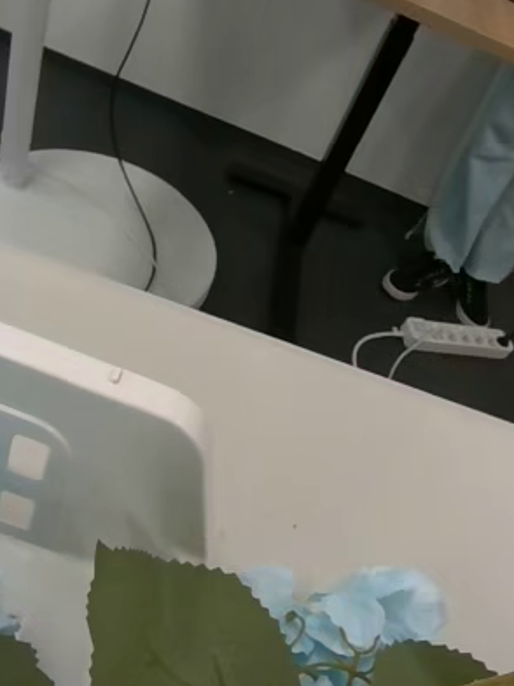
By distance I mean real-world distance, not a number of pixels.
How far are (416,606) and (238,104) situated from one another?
1795 mm

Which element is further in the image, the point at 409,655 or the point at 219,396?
the point at 219,396

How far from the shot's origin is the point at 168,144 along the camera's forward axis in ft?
6.06

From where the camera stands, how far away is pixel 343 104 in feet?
6.17

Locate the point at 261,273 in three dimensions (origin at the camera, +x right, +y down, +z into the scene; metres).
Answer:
(0.011, -0.164, 1.653)

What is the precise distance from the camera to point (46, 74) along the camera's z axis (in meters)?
1.85

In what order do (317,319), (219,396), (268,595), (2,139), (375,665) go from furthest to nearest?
(317,319) > (2,139) > (219,396) > (268,595) > (375,665)

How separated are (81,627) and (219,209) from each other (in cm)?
153.0

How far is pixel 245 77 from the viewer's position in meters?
1.86

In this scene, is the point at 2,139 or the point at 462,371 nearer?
the point at 2,139

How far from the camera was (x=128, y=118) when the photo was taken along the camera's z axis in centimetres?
185.9

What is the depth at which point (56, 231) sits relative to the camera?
4.689 ft

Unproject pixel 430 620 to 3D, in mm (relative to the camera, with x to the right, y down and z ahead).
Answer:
(78, 125, 303)

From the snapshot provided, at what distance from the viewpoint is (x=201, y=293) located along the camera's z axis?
147.6 centimetres

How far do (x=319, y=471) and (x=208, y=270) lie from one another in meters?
1.15

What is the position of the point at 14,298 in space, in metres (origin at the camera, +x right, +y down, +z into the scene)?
(-0.143, -0.026, 0.408)

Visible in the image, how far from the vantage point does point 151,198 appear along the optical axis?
5.242ft

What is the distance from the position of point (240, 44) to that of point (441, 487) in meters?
1.62

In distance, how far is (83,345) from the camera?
404 mm

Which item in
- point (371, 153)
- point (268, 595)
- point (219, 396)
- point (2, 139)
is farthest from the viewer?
point (371, 153)

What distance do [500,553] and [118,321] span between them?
10.82 inches

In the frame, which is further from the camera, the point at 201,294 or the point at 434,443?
the point at 201,294

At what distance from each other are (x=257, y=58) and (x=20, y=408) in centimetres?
174.7
